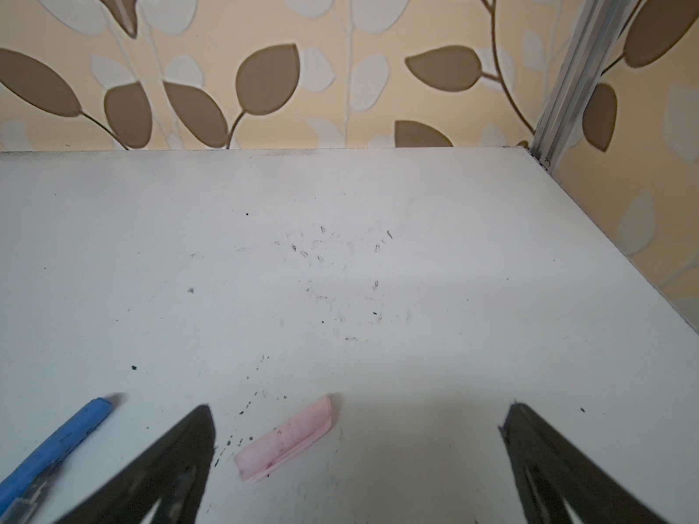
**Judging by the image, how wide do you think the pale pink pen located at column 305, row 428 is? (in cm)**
1.8cm

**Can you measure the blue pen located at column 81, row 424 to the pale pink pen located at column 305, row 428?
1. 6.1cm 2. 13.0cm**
2. 13.0cm

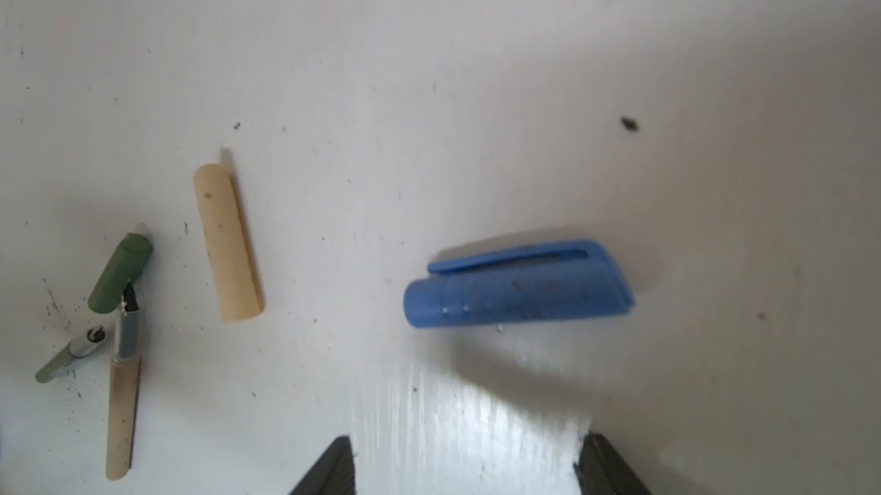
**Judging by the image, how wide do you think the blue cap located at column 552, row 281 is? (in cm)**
1.7cm

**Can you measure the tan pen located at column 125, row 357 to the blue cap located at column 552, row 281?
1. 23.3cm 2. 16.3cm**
1. 23.3cm

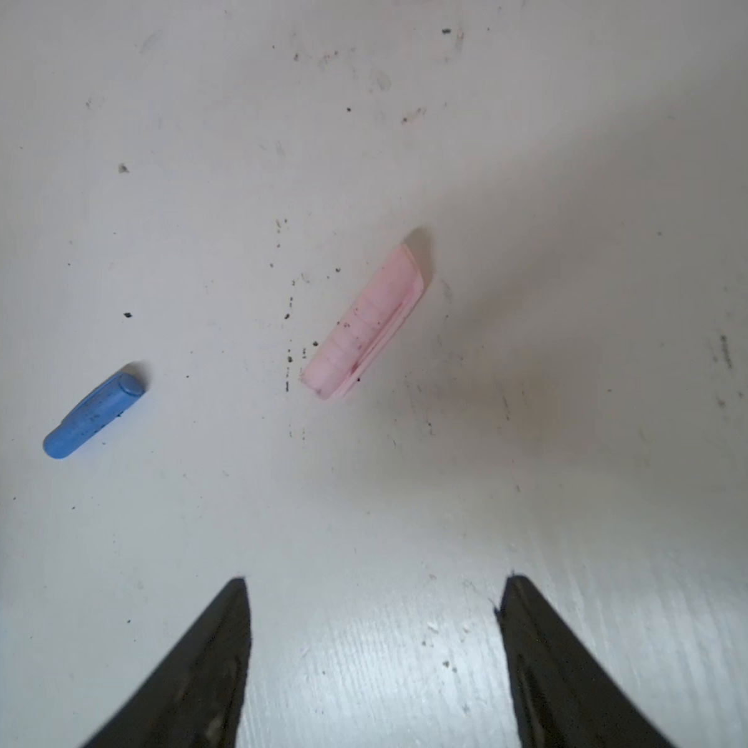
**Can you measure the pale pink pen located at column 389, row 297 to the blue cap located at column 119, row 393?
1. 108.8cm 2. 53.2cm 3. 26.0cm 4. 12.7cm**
4. 12.7cm

